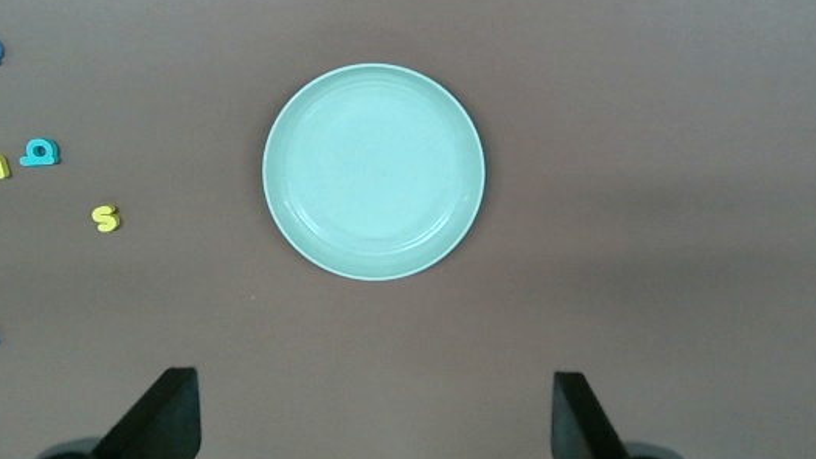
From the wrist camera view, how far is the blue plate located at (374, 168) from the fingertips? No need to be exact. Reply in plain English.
Distance from the fingertips to the blue plate located at (374, 168): 40 centimetres.

